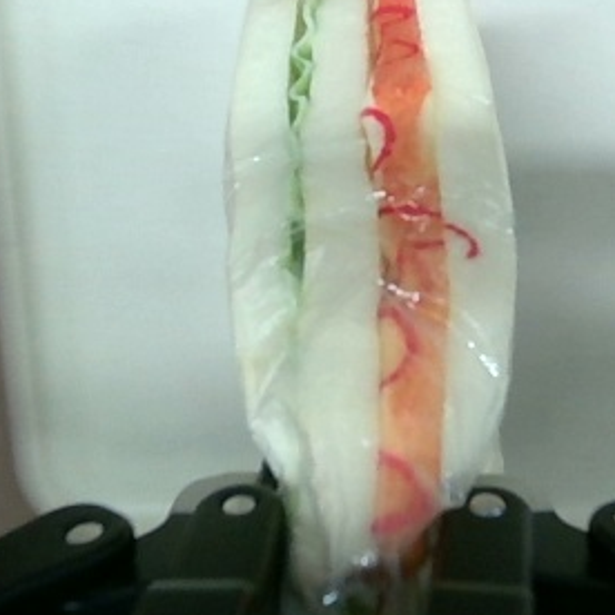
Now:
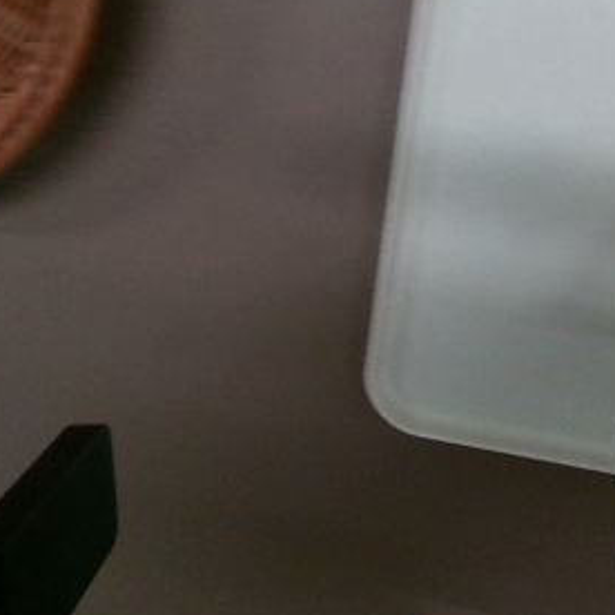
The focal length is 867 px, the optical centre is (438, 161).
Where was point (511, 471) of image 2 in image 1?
hidden
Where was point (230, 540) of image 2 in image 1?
out of view
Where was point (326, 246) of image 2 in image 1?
out of view
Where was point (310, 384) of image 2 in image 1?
out of view
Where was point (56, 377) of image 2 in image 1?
out of view
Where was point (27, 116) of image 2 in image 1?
out of view
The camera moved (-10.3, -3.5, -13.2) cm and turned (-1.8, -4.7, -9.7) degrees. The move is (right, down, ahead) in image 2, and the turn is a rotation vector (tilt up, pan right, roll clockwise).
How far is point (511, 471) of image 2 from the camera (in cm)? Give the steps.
Same point in image 1: hidden, so can't triangulate
Depth by eye ≈ 47.5 cm
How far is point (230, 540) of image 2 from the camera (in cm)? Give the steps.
Same point in image 1: out of view, so can't triangulate
Depth by eye ≈ 50.6 cm
